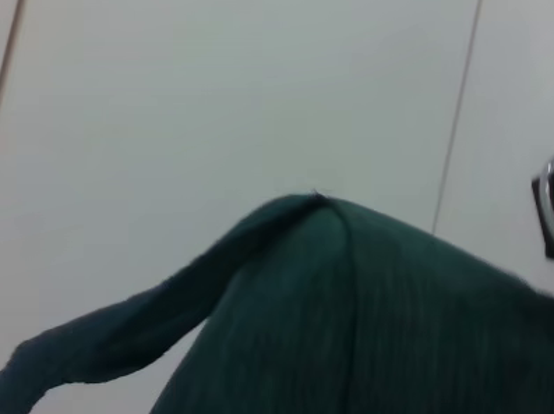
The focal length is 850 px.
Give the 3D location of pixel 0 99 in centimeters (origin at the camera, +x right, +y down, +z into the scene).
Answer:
(-13.7, -5.3, 41.8)

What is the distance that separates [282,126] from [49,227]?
0.17 meters

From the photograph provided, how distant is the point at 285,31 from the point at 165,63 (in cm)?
9.2

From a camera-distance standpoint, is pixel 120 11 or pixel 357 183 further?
pixel 357 183

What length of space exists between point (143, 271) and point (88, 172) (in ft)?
0.23

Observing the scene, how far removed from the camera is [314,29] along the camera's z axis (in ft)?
1.79

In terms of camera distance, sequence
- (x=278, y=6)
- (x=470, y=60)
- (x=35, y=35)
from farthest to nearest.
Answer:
1. (x=470, y=60)
2. (x=278, y=6)
3. (x=35, y=35)

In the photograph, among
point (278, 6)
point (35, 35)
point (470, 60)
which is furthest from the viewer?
point (470, 60)

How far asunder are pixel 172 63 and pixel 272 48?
7.5 cm

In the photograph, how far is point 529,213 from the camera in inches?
29.38

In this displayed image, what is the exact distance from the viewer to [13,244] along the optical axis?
43.5 centimetres

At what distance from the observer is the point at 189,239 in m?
0.51

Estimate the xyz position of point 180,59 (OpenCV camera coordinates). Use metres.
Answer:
(-0.055, -0.085, 0.483)

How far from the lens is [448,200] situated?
0.67 m

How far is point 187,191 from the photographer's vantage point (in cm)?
50.0

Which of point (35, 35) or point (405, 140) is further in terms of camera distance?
point (405, 140)

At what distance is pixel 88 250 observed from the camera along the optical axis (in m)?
0.46

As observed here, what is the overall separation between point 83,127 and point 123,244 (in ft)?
0.24

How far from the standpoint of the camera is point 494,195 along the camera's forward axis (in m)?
0.71

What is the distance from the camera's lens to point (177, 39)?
0.48 m

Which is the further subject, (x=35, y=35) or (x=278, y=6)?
(x=278, y=6)

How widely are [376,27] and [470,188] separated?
172mm

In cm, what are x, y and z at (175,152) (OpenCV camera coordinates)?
(-5.9, -3.2, 49.1)
